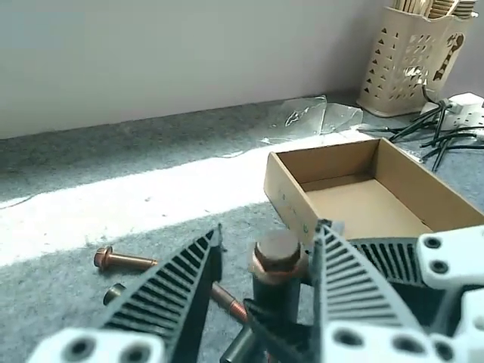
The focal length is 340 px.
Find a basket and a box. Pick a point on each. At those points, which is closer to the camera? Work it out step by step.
Basket: pixel (416, 51), depth ≈ 51.9 cm
Box: pixel (365, 184), depth ≈ 41.0 cm
Depths: 41.0 < 51.9
Closer to the camera: box
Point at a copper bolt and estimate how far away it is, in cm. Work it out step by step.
Pixel: (104, 259)
Edges: (94, 258), (144, 258)
Apparent span = 144 - 94 = 50 px
Physical span ≈ 3.9 cm
Distance = focal length × physical span / apparent span = 340 × 3.9 / 50 = 26.5 cm
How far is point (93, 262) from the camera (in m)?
0.287
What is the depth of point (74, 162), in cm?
39.7
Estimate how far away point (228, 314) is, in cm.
26.0
